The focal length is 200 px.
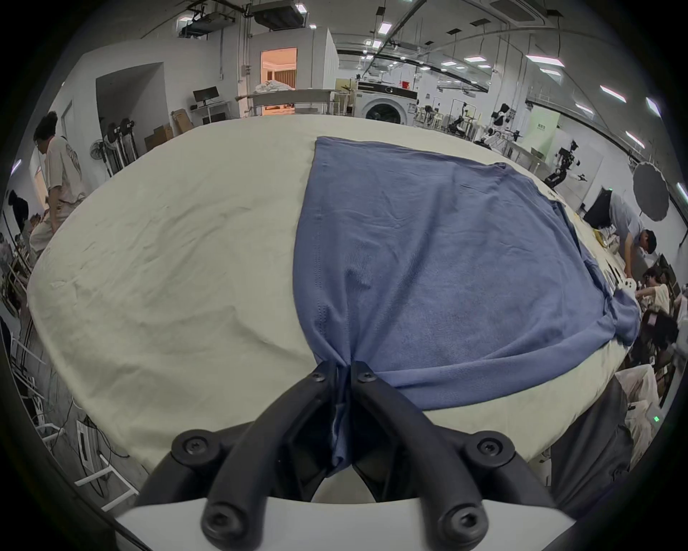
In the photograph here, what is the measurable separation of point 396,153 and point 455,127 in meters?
8.808

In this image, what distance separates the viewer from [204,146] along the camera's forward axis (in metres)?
0.377

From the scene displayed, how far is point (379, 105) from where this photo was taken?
1497 millimetres

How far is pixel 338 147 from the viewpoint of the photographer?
32.1 cm

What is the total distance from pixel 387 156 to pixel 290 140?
0.216 meters

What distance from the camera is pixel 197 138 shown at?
47.0 cm

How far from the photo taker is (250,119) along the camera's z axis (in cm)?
68.4

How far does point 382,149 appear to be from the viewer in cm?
33.7

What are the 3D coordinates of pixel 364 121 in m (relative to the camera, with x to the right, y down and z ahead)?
(0.083, -0.651, 0.691)

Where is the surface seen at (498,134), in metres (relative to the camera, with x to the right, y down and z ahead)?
(3.490, -3.208, 2.949)

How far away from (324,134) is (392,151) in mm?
195

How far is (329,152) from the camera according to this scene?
11.88 inches

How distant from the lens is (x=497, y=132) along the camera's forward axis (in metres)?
2.932

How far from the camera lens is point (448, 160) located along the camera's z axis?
1.152 feet

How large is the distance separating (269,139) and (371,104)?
1.742 m

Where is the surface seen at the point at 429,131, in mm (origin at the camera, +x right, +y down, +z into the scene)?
(403, -681, 748)
